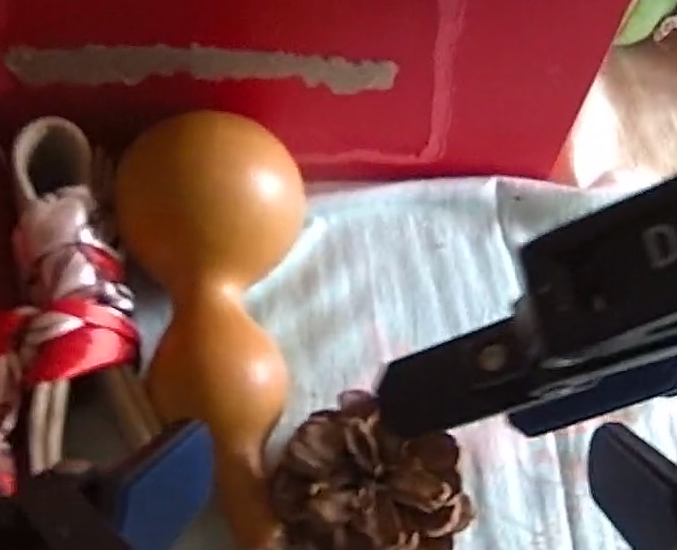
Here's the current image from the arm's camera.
Question: how far between the red cardboard box at (187, 7) and the gourd at (212, 308)
Give it in centimetres.
Answer: 8.2 cm.

Question: What's nearer the camera in this picture, the gourd at (212, 308) or the point at (573, 255)?
Answer: The point at (573, 255).

Question: Which lies at the greater depth: the point at (424, 200) or the point at (203, 34)?
Answer: The point at (424, 200).

Question: Say whether the point at (125, 385) is located less than 9.4 cm from the camera that shot this. True or false?
Answer: False.

